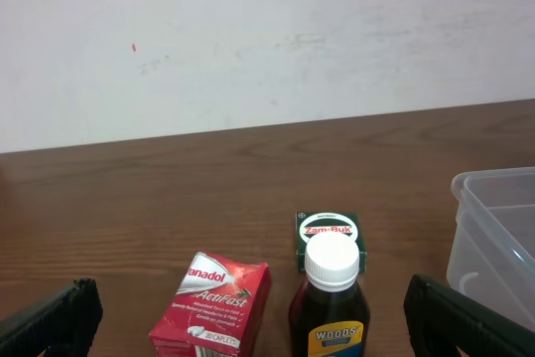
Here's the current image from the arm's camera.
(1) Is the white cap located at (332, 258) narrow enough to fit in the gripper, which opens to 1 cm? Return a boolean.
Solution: false
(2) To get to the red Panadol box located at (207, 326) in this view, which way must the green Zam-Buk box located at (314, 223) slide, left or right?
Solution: left
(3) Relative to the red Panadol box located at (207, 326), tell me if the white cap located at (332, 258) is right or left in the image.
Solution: right
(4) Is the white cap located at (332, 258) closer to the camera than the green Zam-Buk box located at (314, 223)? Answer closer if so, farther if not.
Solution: closer
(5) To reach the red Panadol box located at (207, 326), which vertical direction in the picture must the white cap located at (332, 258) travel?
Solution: down
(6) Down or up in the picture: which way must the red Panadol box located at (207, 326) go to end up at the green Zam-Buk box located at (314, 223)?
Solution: up
